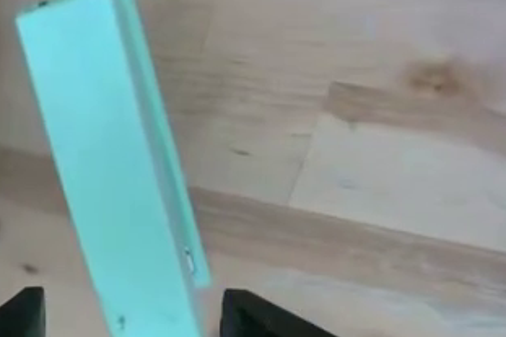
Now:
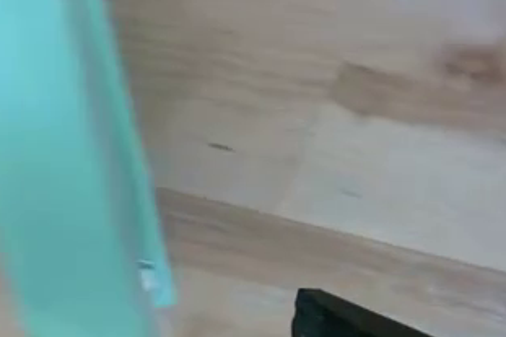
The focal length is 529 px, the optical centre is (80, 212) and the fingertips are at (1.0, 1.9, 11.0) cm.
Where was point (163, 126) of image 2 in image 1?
[194, 138]
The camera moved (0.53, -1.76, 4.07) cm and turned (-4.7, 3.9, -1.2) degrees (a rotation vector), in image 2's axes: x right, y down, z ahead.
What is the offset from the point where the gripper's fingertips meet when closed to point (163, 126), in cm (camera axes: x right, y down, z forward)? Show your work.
In image 1: (194, 138)
Lens distortion: small
Without the rotation = (194, 138) rotated by (4.7, -3.9, 1.2) degrees = (160, 96)
Shift in y = 96 - 126 = -30 px
Pixels from centre = 96 - 212 = -116 px
Depth = (focal length × move down - pixels from centre × move ahead) / shift = (529 × (-1.76) - (-116) × 4.07) / (-30) = (-931.04 - (-472.12)) / (-30) = -458.92 / (-30) = 15.3 cm
Right of the camera = (x - centre x) × depth / focal length = (163 - 80) × 15.3 / 529 = 2.4 cm
Down from the camera = (y - centre y) × depth / focal length = (126 - 212) × 15.3 / 529 = -2.5 cm
From the fingertips = (right, down, depth) - fingertips = (2.4, -2.5, 15.3) - (1.0, 1.9, 11.0) = (1.4, -4.4, 4.3) cm
Between the fingers? no
